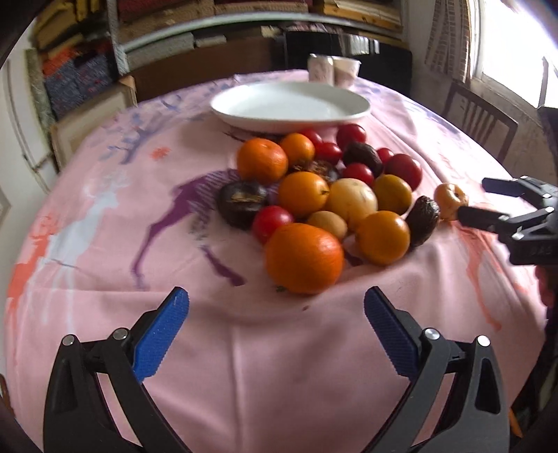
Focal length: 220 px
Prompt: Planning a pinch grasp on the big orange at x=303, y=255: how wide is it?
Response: 1.8 in

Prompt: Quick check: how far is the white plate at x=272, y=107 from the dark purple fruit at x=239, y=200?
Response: 9.8 in

